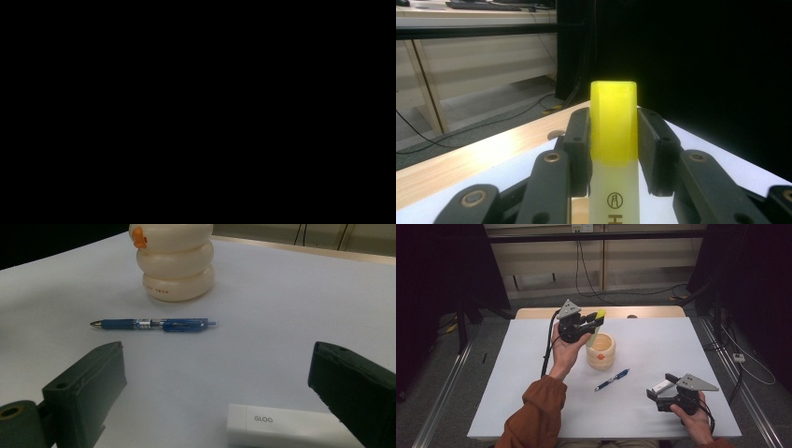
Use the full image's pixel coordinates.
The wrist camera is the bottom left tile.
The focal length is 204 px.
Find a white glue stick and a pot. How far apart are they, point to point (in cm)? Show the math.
White glue stick: pixel (280, 429), depth ≈ 11.5 cm
Pot: pixel (175, 266), depth ≈ 23.7 cm
Gap in the image plane ≈ 15.4 cm
Depth gap = 23.7 - 11.5 = 12.2 cm
Straight-line distance = √(gap in the image plane² + depth gap²) = √(15.4² + 12.2²) = 19.6 cm
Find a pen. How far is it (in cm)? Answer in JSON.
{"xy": [154, 324], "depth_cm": 22.7}
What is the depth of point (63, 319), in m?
0.26
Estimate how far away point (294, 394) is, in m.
0.15
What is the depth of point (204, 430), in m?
0.14
